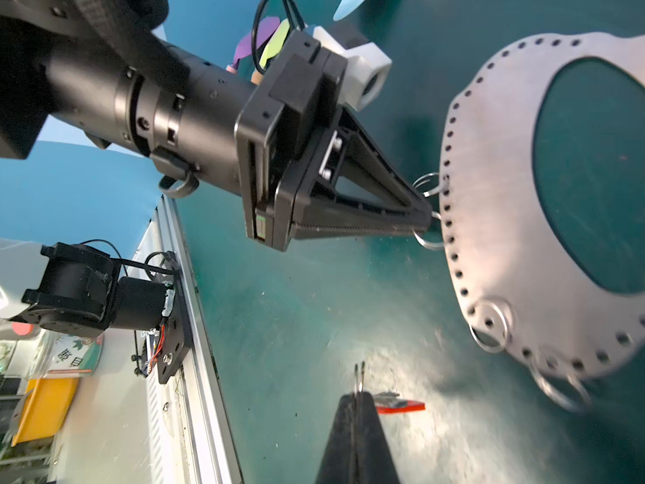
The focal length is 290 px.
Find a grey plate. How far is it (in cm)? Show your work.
Pixel: (577, 328)
Opposite edges: (600, 33), (608, 373)
Size in pixels = sqrt((608 - 600)^2 + (373 - 33)^2) = 340 px
Physical size: about 15.4 cm
Distance from the camera = focal length * physical size / size in pixels = 290 * 15.4 / 340 = 13.1 cm
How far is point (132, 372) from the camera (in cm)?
45.1
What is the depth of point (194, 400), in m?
0.314
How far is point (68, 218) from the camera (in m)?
0.574
